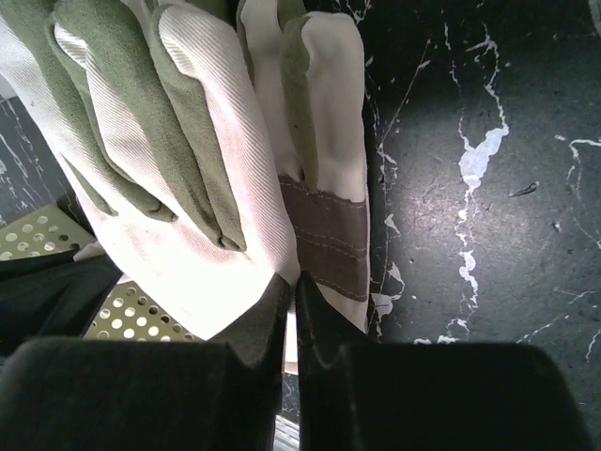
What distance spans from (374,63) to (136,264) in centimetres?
14.0

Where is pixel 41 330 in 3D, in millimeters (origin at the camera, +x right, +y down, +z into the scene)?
(-156, 61, 219)

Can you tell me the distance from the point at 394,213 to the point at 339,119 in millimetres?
59

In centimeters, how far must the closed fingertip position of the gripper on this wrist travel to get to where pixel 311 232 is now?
5.8

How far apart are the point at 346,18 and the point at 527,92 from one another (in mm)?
66

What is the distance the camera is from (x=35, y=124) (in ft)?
1.017

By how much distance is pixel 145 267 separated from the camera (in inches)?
6.94

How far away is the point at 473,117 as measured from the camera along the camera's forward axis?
138mm

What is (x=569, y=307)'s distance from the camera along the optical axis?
6.45 inches

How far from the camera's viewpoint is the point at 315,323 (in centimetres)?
8.9

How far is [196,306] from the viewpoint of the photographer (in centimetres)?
18.0

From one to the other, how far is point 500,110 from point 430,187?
4.3cm

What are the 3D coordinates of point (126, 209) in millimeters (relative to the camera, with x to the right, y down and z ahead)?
(-75, -8, 158)

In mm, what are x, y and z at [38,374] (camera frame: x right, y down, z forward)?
(-22, 12, 31)

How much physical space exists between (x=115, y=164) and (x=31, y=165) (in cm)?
30.2

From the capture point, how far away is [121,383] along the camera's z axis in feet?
0.101

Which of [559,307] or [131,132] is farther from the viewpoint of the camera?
[559,307]

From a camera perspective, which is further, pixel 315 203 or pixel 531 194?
pixel 315 203

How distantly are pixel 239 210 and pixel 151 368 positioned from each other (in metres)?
0.096

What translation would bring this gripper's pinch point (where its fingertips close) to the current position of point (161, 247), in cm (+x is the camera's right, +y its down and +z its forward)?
(-5.9, -1.2, 1.4)

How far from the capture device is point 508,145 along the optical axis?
137 mm

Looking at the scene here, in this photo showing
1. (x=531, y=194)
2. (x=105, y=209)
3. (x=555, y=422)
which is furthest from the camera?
(x=105, y=209)

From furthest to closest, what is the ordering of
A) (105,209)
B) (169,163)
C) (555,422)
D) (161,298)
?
(161,298), (105,209), (169,163), (555,422)

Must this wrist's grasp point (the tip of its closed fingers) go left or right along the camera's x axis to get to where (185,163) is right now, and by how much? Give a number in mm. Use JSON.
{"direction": "left", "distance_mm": 35}

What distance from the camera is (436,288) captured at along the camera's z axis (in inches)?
7.73

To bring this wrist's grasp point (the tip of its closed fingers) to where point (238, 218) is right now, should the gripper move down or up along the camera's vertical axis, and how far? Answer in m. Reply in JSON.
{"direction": "up", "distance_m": 0.023}
